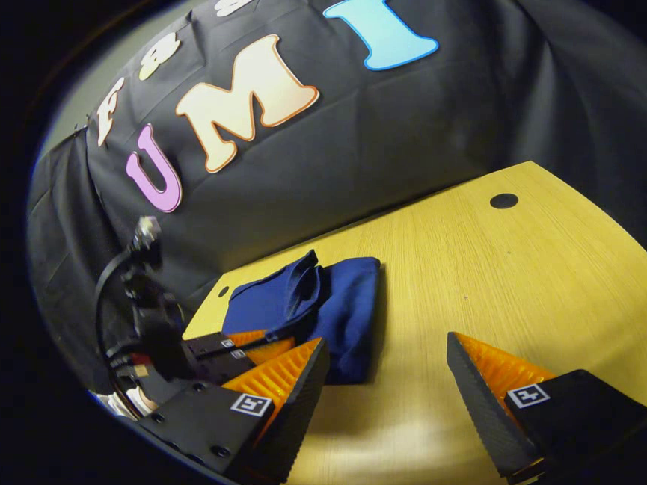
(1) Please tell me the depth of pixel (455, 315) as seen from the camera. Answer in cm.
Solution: 27cm.
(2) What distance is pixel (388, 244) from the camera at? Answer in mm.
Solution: 499mm.
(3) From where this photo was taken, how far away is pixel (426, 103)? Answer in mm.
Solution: 402mm.
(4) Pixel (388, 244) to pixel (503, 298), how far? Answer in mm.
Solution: 284mm.
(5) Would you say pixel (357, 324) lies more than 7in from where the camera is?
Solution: Yes.
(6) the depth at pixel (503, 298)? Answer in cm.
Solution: 24cm.
